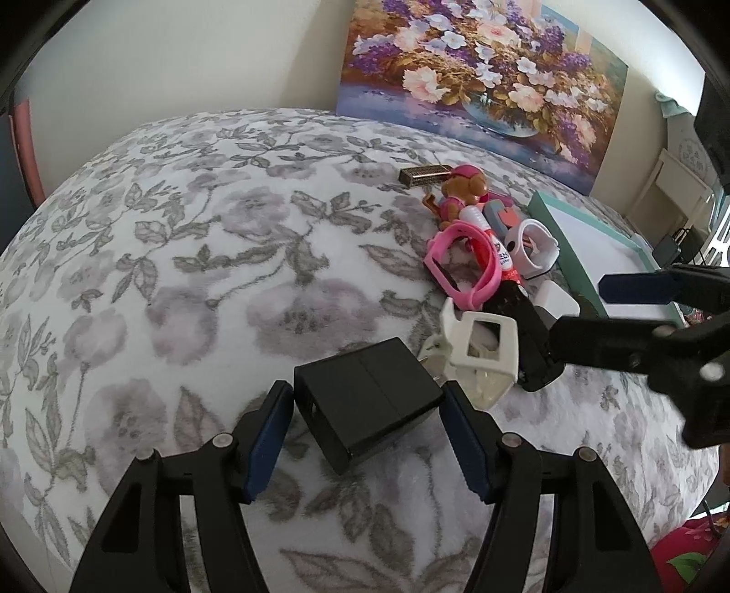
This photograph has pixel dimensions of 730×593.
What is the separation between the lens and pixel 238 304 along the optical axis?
0.160 m

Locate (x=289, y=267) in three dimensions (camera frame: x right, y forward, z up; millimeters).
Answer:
(-50, 184, 32)

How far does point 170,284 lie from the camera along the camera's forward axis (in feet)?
0.524

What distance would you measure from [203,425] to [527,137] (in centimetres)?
65.5

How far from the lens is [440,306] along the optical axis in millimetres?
183

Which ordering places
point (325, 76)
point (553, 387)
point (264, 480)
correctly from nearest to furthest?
point (264, 480) < point (553, 387) < point (325, 76)

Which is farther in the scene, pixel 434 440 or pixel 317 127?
pixel 317 127

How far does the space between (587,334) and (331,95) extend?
611 mm

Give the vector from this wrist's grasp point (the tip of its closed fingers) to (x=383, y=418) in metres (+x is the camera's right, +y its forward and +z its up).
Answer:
(0.008, -0.032, -0.004)

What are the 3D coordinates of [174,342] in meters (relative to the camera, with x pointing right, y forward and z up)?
(-0.111, 0.137, -0.017)

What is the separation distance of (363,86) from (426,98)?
0.118 metres

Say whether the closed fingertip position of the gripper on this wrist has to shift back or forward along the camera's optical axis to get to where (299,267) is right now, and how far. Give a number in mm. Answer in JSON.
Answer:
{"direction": "forward", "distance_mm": 54}

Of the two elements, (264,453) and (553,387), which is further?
(553,387)

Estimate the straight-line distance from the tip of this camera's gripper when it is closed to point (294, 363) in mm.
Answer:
40

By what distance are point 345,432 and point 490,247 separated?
14.7 cm

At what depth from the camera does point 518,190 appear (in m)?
0.345

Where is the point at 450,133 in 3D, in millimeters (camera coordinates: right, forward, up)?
(167, 440, 347)

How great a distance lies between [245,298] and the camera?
0.535 feet

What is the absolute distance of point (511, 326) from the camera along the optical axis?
0.471 feet

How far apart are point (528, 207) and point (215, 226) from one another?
1.193ft

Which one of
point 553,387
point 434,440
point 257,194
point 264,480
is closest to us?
point 264,480

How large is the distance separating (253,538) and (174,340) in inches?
4.56

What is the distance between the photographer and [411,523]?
0.336 ft

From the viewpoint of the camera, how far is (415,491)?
0.370ft

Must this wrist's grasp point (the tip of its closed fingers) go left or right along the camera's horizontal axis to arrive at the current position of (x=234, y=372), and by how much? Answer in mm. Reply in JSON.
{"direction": "left", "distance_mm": 68}

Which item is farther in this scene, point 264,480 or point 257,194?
point 257,194

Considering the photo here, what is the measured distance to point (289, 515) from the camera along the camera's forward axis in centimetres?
9.8
